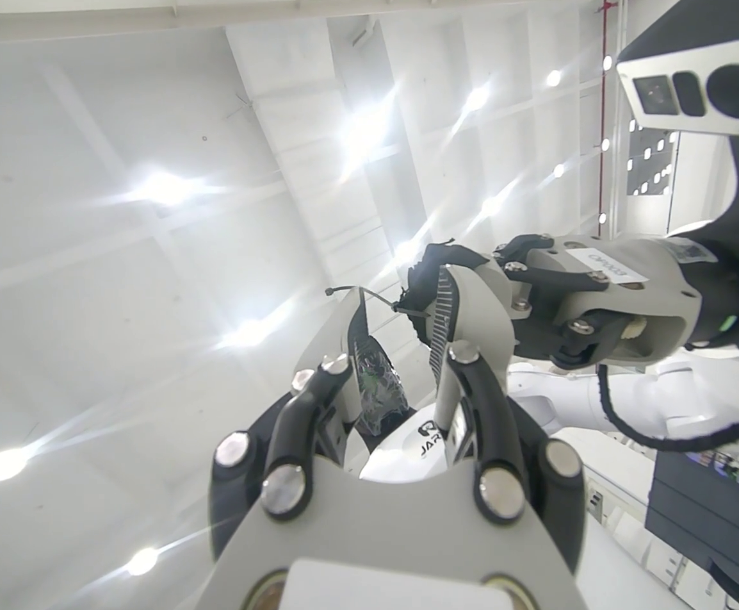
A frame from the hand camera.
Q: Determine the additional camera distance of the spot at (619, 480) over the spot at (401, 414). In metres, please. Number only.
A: 3.65
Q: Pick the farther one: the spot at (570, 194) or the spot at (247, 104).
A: spot at (570, 194)
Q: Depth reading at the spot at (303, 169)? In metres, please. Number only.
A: 4.20
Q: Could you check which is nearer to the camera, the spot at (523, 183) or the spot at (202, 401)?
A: spot at (202, 401)
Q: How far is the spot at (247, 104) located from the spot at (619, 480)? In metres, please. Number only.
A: 7.68
